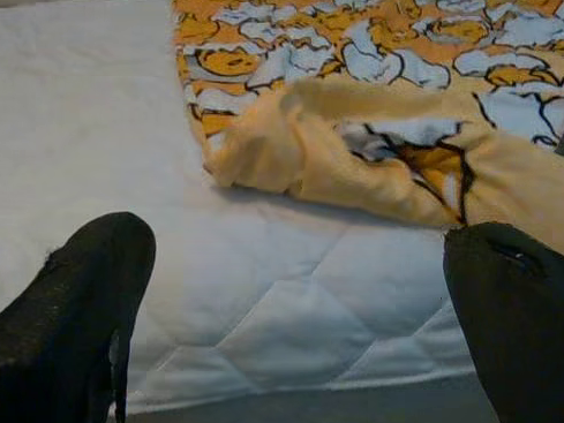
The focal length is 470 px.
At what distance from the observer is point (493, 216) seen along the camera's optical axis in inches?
17.09

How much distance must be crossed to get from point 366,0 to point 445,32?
0.878 ft

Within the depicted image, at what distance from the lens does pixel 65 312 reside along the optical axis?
6.2 centimetres

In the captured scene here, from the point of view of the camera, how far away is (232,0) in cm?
108.0

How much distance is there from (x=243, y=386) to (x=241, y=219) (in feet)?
0.51

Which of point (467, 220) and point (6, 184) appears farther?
point (6, 184)

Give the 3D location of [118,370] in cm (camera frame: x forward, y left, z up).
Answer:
(7.8, 2.7, -2.7)

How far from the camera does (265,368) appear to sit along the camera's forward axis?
0.43 meters

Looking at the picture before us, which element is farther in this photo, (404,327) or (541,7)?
(541,7)

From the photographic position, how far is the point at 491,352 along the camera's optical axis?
0.271ft

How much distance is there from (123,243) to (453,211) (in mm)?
414

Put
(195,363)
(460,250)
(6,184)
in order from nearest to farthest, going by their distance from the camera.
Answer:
(460,250), (195,363), (6,184)

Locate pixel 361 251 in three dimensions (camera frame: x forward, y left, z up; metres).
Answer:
(0.452, -0.075, -0.039)

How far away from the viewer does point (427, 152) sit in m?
0.46

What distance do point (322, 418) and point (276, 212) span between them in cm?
21.3

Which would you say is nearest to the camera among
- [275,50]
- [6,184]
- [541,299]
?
[541,299]

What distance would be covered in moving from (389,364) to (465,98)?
35.5 cm

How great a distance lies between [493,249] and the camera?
3.35 inches

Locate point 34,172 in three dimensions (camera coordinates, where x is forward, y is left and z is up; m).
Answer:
(0.532, 0.288, 0.045)

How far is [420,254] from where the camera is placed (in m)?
0.45

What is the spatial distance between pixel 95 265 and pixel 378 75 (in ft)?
2.31

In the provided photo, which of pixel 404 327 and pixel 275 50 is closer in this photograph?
pixel 404 327

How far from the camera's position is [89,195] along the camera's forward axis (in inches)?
19.51
